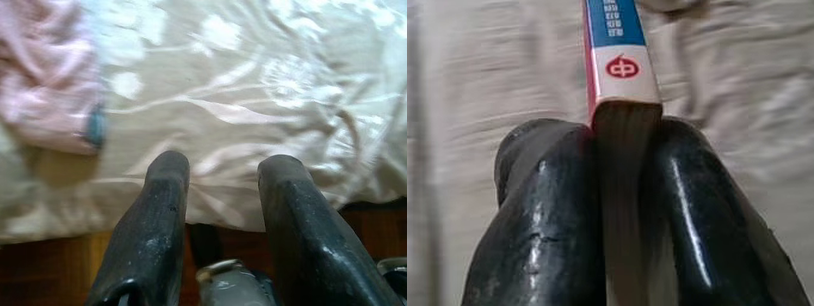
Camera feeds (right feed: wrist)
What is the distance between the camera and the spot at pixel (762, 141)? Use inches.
18.1 inches or so.
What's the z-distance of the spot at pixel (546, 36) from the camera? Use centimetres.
Its depth is about 57.4 centimetres.
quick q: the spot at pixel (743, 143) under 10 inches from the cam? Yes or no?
no
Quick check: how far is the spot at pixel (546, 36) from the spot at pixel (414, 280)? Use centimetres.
It's about 32.6 centimetres.
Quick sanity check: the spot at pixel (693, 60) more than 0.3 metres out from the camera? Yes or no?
yes
